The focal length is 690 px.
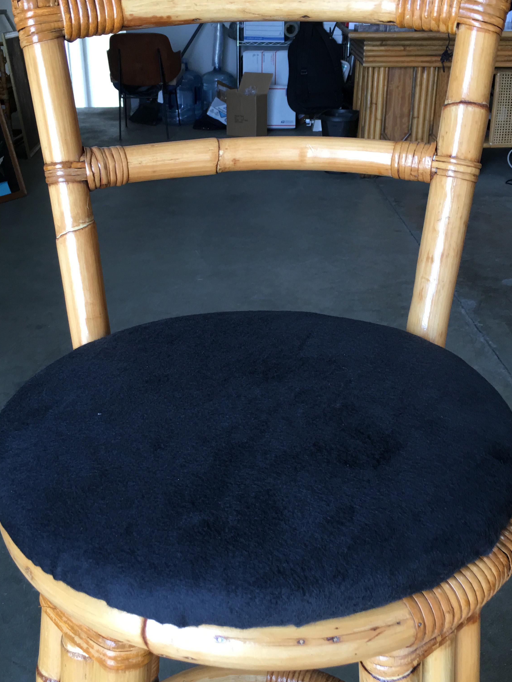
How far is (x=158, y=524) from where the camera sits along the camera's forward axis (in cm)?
45

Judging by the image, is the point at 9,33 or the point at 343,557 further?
the point at 9,33

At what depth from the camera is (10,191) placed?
3721 millimetres

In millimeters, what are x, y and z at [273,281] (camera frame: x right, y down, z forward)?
(67, -223, 2584)

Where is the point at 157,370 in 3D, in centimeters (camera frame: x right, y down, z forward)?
(-9, 3, 64)

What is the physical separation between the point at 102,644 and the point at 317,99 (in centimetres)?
417

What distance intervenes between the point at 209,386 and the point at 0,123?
3498mm

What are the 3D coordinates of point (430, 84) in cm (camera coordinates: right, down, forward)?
(97, -142, 380)

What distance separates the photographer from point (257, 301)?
242 centimetres

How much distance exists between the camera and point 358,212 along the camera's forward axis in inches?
134

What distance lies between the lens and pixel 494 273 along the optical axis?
266 centimetres

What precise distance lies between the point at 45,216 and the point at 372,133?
187 centimetres

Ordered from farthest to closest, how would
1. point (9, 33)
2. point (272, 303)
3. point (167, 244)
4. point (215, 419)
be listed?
1. point (9, 33)
2. point (167, 244)
3. point (272, 303)
4. point (215, 419)

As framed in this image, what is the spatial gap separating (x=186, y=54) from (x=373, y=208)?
3.72 m

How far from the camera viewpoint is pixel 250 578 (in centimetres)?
41

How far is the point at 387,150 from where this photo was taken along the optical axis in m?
0.77

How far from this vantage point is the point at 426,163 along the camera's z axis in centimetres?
74

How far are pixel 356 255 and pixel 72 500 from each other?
2.47m

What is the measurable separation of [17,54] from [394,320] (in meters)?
3.95

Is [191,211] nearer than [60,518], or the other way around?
[60,518]

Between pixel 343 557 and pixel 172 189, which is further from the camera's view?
pixel 172 189

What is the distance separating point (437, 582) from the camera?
0.44 metres

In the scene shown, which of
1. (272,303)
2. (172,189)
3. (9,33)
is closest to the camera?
(272,303)
